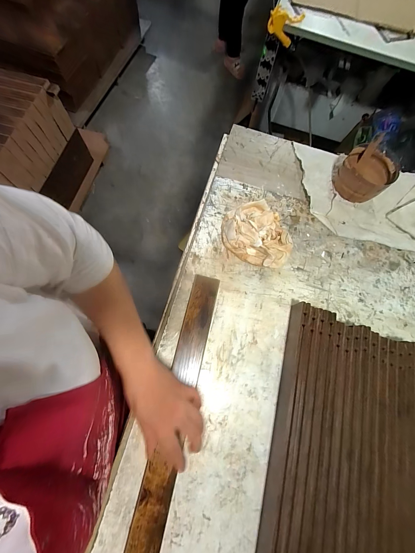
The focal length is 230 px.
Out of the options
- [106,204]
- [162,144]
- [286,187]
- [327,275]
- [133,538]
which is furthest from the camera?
[162,144]

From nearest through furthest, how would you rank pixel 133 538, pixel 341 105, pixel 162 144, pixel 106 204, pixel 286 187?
pixel 133 538, pixel 286 187, pixel 341 105, pixel 106 204, pixel 162 144

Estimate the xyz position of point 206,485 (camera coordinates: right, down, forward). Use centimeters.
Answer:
(-0.2, 31.5, 34.3)

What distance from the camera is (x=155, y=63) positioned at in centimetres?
204.1

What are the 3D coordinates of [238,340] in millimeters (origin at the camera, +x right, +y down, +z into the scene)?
(54, 115, 406)

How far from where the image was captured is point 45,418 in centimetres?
17.7

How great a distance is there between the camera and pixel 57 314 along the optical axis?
0.718ft

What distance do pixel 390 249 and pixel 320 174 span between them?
0.732 feet

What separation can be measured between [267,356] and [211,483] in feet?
0.68

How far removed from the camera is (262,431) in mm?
371

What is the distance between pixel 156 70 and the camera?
2.00 m

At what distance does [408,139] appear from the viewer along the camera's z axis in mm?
1030

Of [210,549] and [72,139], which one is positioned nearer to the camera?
[210,549]

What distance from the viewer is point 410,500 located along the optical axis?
1.062 feet

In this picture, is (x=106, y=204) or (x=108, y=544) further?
(x=106, y=204)

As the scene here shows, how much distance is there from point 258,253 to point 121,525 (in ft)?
1.54

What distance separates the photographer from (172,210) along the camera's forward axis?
153.8 cm

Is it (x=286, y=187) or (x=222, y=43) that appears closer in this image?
(x=286, y=187)

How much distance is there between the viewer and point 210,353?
0.40 m

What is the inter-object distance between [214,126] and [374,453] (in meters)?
1.98

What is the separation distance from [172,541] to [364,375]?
1.227 feet

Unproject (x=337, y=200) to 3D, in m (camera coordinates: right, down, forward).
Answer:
(0.288, -0.169, 0.506)

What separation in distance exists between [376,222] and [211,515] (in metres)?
0.61
